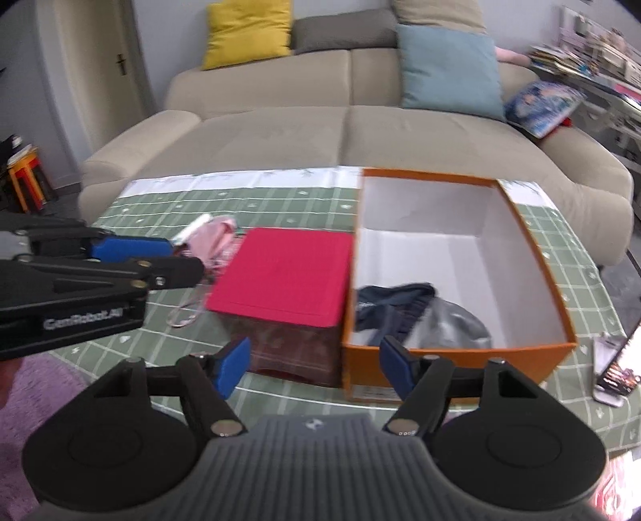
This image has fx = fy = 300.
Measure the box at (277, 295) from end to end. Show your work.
Real size ≈ 15.5 cm
Edge pixels: (270, 374), (283, 229)
Size in the image = sqrt((283 - 270)^2 + (374 - 229)^2) = 146 px
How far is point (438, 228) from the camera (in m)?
0.453
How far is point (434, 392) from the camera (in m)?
0.075
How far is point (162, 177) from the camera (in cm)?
76.9
